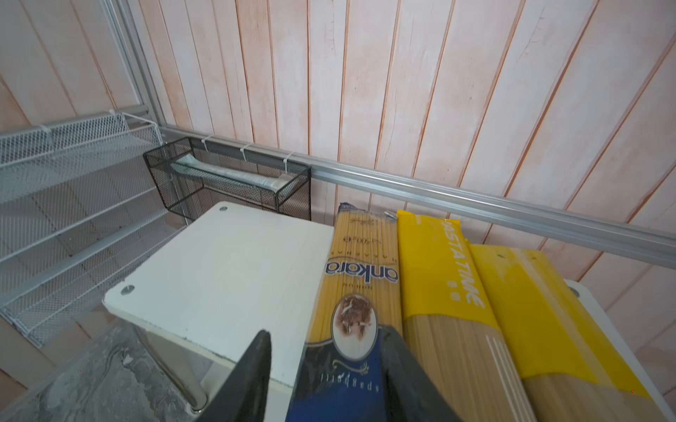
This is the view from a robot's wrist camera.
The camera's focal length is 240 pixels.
how far the beige-and-navy bag at <360, 277> from the point at <450, 140>
Tell me briefly. Around 268mm, point to point.
How far away from the viewer does the point at <260, 253> sit? Tell me briefly. The point at <260, 253> sits about 306mm away.
the depth at the point at <450, 140>? Tell me briefly. It's 373mm away.
Depth check: is the point at <541, 287> in front of the point at <531, 380> from the camera's point of view? Yes or no? no
Is it the case that the point at <601, 146> is closer to the camera than the beige-and-navy bag at <360, 277>? Yes or no? no
Next, the distance between the point at <601, 146> and the point at <541, 287>. Tell me briefly. I get 214mm.
